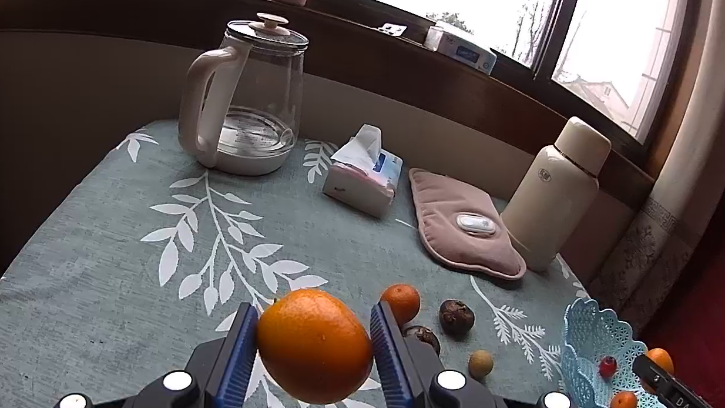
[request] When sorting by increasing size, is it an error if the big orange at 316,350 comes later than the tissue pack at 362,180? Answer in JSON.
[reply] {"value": "yes"}
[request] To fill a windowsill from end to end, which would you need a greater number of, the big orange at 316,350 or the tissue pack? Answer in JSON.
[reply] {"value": "the big orange"}
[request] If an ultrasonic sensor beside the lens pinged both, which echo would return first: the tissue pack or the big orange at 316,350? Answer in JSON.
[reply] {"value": "the big orange"}
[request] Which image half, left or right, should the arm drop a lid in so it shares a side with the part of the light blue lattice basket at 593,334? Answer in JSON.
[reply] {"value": "right"}
